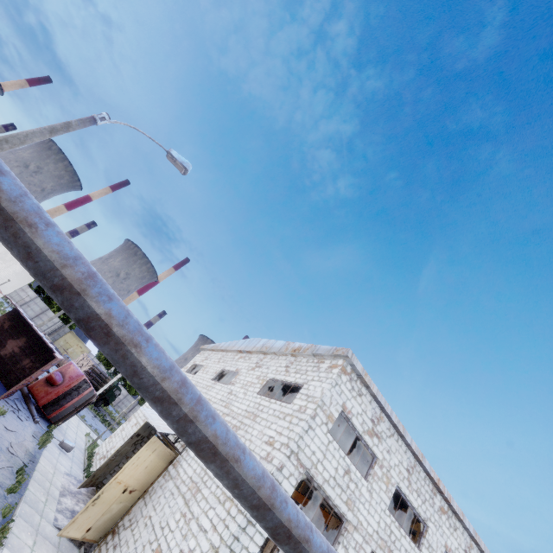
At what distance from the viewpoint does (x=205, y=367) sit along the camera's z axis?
2183 cm

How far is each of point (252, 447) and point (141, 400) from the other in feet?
212

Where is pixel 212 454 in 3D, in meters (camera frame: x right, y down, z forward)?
(-0.89, 2.49, 3.88)

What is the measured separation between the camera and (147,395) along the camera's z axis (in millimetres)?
3670

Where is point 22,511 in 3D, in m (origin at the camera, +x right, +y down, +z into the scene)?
(-8.90, 8.23, 9.70)

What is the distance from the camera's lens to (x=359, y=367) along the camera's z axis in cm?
1158

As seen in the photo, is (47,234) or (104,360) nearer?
(47,234)

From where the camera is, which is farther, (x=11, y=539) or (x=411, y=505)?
(x=411, y=505)

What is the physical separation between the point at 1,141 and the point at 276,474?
1205cm

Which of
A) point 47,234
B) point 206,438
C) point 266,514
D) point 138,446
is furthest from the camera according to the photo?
point 138,446

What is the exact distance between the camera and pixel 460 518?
1334cm

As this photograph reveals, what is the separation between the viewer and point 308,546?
435 cm

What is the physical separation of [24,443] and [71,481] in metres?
3.10

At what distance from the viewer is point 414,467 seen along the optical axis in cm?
1263

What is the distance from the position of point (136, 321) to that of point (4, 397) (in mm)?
18225

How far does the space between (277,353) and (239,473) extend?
11863mm

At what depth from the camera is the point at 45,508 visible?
10930mm

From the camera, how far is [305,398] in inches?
436

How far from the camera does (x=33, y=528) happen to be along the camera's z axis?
9.47 meters

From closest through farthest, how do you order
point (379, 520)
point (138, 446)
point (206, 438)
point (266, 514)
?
point (206, 438) < point (266, 514) < point (379, 520) < point (138, 446)

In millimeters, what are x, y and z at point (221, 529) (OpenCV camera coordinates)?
(-1637, 7541, 8250)

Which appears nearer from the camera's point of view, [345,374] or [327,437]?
[327,437]

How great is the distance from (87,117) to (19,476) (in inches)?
532
